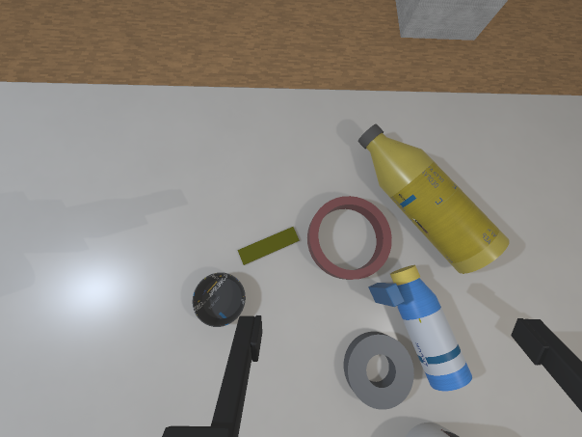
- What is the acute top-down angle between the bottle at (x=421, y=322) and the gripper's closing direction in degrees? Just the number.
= 69
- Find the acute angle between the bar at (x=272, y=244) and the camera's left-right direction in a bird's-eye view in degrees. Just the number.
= 24
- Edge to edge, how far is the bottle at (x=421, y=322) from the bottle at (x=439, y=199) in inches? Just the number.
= 1.3
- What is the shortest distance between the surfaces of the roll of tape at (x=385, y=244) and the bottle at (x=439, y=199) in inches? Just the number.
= 0.8
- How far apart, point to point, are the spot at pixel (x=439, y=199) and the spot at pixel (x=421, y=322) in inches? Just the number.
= 5.2
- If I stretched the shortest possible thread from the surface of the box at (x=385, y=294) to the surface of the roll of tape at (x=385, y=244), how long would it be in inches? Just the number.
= 0.5
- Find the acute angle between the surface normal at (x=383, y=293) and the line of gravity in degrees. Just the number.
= 89
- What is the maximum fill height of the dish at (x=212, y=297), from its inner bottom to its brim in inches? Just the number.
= 0.7
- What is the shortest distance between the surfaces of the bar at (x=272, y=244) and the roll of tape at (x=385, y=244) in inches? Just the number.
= 0.4
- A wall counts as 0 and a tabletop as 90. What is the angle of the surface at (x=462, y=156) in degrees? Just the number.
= 90
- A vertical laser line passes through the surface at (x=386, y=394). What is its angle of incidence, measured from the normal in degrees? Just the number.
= 0
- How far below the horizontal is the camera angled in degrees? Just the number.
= 78
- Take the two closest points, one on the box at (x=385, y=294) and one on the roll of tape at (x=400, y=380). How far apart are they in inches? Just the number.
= 1.2
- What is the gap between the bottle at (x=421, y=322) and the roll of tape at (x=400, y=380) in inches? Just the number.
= 0.3
